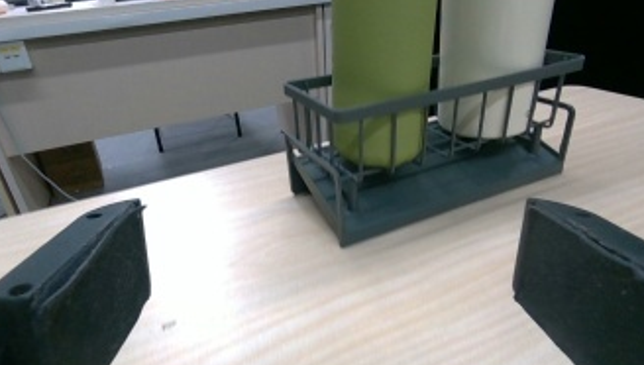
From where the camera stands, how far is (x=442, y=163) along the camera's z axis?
370 mm

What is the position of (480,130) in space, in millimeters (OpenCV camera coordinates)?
(126, -42, 350)

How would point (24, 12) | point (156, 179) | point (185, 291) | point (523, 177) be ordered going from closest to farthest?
point (185, 291) → point (523, 177) → point (24, 12) → point (156, 179)

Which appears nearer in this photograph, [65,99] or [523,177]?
[523,177]

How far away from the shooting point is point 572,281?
82 millimetres

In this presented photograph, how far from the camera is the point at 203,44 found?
143.0 cm

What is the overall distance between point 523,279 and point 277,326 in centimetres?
17.7

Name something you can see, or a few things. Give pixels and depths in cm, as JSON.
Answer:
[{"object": "basket", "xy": [430, 195], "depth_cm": 34.4}]

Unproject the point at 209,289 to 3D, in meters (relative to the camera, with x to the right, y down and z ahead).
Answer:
(-0.075, 0.071, 0.278)

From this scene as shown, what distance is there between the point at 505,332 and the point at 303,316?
113mm

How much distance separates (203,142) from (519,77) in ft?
6.576

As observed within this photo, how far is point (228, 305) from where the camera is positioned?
0.864 ft

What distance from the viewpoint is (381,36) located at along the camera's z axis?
270 millimetres

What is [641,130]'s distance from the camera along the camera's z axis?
0.482m

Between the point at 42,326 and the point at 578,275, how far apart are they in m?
0.090

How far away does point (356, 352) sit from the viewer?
23.0cm

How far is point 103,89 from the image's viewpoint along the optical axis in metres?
1.361

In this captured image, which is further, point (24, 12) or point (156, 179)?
point (156, 179)
